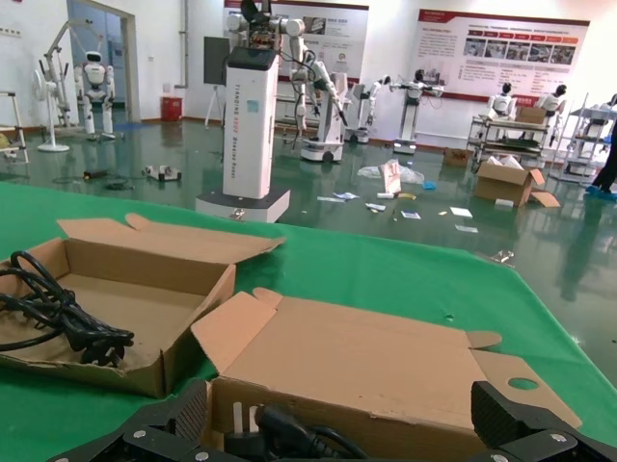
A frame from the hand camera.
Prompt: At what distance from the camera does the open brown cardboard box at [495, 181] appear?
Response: 458.3 centimetres

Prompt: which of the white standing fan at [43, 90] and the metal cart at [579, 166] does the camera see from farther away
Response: The metal cart

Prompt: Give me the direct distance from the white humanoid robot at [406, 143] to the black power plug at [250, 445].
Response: 686.7 centimetres

